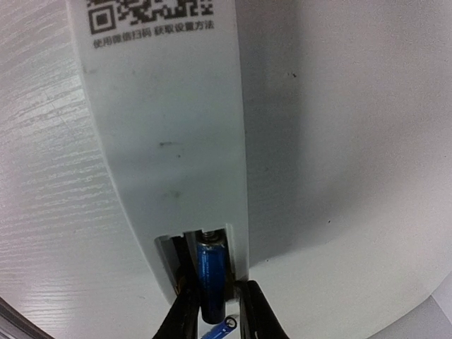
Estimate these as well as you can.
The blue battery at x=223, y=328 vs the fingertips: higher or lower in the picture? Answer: Lower
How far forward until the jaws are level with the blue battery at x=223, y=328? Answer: 0.022 m
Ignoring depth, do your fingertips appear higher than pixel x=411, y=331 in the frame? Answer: Yep
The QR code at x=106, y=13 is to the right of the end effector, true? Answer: Nope
